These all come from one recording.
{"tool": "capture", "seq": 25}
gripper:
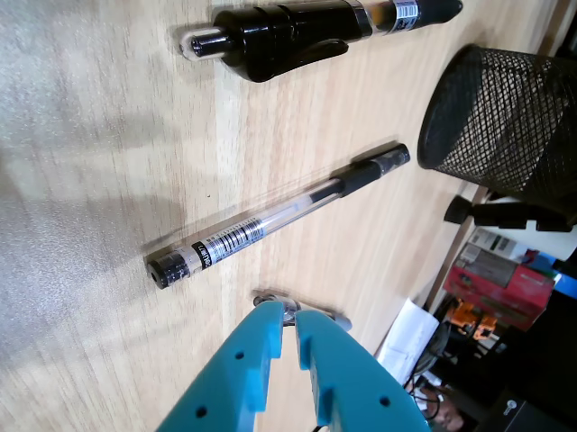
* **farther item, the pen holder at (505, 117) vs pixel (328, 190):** the pen holder at (505, 117)
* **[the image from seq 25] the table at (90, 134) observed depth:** 10cm
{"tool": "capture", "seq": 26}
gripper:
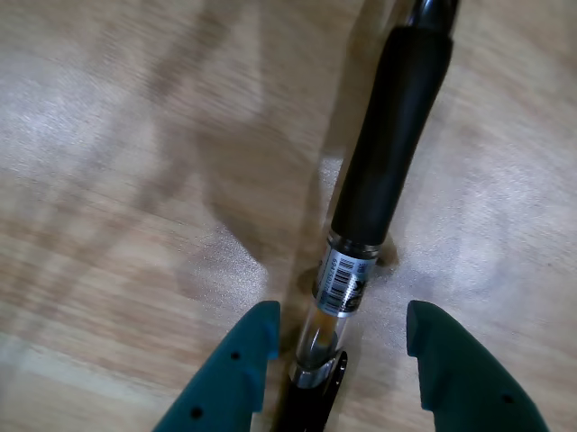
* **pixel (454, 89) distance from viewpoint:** 11cm
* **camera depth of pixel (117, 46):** 11cm
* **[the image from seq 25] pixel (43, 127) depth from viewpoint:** 10cm
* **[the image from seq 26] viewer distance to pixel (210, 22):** 11cm
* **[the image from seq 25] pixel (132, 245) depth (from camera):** 13cm
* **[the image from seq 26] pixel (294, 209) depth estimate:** 13cm
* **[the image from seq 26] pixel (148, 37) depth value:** 11cm
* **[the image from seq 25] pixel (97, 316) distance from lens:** 14cm
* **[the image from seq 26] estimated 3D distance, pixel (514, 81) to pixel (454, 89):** 2cm
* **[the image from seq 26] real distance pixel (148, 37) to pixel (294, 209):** 8cm
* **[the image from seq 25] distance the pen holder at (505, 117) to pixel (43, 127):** 32cm
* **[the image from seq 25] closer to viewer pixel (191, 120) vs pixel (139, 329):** pixel (191, 120)
